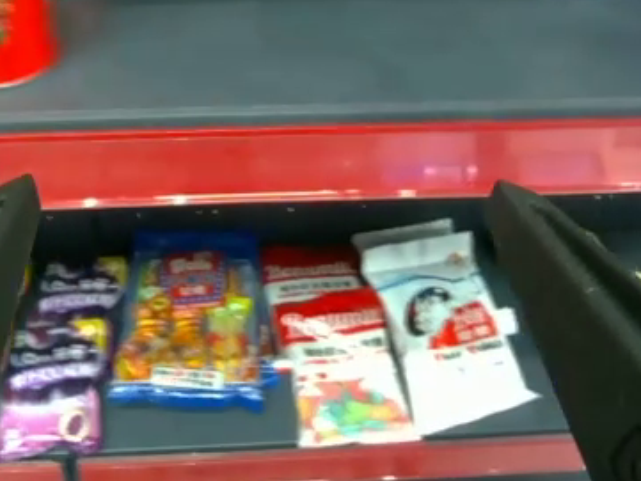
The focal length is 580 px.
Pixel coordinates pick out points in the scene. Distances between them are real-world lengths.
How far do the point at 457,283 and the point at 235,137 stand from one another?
0.488 meters

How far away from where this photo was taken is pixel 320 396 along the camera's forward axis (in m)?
0.634

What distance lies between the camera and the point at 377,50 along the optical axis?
359 millimetres

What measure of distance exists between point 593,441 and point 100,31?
0.350 metres

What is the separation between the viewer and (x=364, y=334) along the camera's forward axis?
2.175 ft

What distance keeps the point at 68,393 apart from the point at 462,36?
1.662 feet

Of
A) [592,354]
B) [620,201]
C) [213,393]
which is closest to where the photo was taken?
[592,354]

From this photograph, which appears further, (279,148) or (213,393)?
(213,393)

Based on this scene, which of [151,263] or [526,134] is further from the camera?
[151,263]

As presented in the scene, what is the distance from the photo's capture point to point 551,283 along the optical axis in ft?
0.362

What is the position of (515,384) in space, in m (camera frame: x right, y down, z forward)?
(0.209, 0.158, 0.686)

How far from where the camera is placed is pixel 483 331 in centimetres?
69.9

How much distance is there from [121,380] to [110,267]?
6.45 inches

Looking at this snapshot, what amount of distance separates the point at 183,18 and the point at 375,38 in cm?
12.5

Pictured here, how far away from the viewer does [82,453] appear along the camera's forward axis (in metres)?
0.563

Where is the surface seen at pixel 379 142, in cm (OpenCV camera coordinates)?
(2.9, -5.1, 31.0)

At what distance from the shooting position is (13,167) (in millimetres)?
276

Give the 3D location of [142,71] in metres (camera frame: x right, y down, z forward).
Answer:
(-0.102, -0.097, 0.319)

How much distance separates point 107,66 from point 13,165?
3.27 inches

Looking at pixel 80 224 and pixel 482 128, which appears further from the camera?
pixel 80 224

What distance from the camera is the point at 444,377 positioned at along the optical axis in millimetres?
668

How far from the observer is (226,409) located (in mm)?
616

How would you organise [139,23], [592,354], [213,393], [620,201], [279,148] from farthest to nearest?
[620,201], [213,393], [139,23], [279,148], [592,354]
